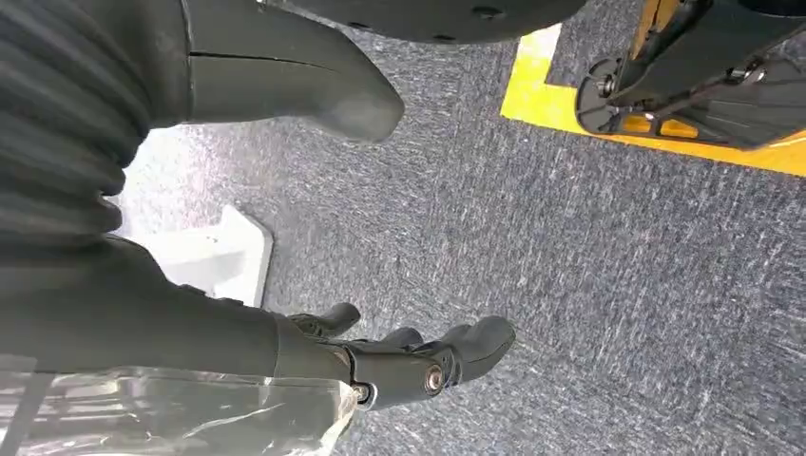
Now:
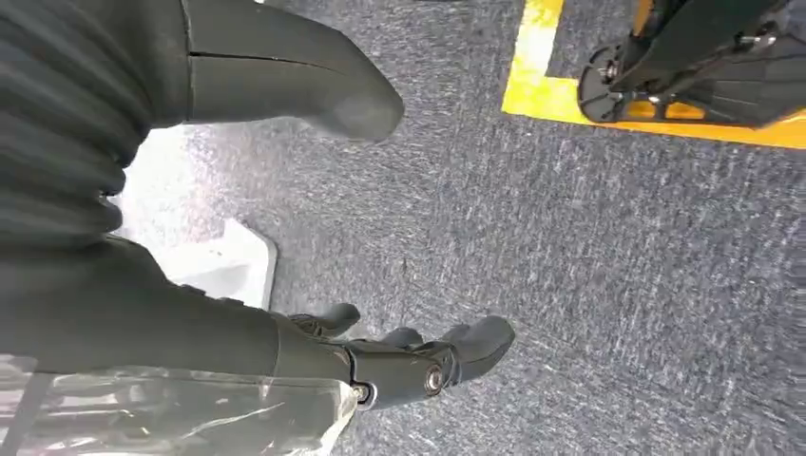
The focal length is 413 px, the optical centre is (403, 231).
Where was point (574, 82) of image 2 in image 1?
[573, 91]
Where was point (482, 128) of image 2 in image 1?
[480, 131]
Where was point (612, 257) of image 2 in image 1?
[600, 267]
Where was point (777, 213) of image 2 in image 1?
[762, 234]
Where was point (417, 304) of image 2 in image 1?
[409, 301]
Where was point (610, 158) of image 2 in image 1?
[604, 169]
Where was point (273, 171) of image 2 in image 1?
[271, 160]
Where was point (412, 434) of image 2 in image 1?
[399, 426]
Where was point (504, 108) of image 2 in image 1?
[503, 112]
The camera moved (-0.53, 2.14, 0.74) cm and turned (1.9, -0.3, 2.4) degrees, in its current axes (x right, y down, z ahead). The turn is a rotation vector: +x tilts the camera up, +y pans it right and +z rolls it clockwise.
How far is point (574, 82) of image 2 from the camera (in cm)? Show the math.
In image 1: (573, 91)
Lens distortion: small
Without the rotation = (573, 91) rotated by (-1.9, 0.3, -2.4) degrees = (568, 99)
Disparity in y = 99 - 82 = 17 px
Pixels from centre = 99 - 231 = -132 px
Depth = (focal length × move down - pixels from centre × move ahead) / disparity = (413 × 2.14 - (-132) × 0.74) / 17 = (883.82 - (-97.68)) / 17 = 981.5 / 17 = 57.7 cm
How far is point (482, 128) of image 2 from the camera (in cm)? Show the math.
In image 1: (480, 131)
Lens distortion: small
Without the rotation = (480, 131) rotated by (-1.9, 0.3, -2.4) degrees = (478, 142)
Disparity in y = 142 - 128 = 14 px
Pixels from centre = 142 - 231 = -89 px
Depth = (focal length × move down - pixels from centre × move ahead) / disparity = (413 × 2.14 - (-89) × 0.74) / 14 = (883.82 - (-65.86)) / 14 = 949.68 / 14 = 67.8 cm
